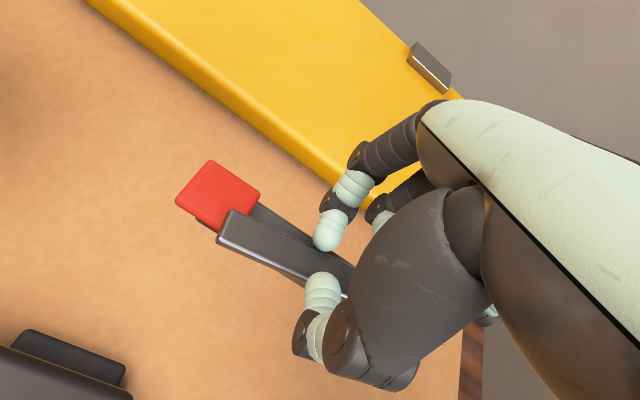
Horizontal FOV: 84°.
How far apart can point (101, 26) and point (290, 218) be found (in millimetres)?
240

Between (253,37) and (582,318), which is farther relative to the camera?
(253,37)

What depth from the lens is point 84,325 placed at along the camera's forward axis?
220 mm

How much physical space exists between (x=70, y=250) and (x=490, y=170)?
25.8cm

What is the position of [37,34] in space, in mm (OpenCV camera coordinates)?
(-223, -131, 280)

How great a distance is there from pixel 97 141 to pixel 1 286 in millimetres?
116

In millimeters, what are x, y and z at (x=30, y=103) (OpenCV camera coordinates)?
(-210, -70, 257)

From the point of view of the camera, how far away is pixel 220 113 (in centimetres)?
34.5

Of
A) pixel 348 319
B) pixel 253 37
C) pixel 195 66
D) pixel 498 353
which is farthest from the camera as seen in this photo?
pixel 498 353

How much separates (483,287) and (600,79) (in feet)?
3.329

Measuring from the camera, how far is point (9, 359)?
0.173m

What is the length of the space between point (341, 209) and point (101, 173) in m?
0.199

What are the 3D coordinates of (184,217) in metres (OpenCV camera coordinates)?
(-0.108, 0.014, 0.283)

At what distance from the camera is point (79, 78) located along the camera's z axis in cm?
28.4

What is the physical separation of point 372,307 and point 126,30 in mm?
347

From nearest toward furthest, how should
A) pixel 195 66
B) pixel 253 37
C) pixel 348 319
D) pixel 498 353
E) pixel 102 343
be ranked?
pixel 348 319, pixel 102 343, pixel 195 66, pixel 253 37, pixel 498 353

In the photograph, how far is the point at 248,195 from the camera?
0.548 feet

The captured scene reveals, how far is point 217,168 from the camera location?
0.165 meters

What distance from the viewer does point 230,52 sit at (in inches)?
13.50

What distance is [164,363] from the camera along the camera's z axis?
0.235 m

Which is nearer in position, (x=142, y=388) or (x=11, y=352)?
(x=11, y=352)

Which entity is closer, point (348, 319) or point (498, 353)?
point (348, 319)

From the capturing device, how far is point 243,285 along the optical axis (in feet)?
0.938
